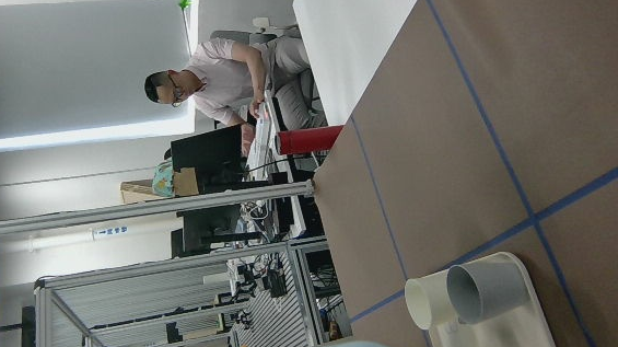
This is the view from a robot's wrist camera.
### Tell me how long the cup at x=485, y=290 is, end to end.
A: 5.3 cm
B: 18.2 cm
C: 33.6 cm
D: 9.8 cm
D

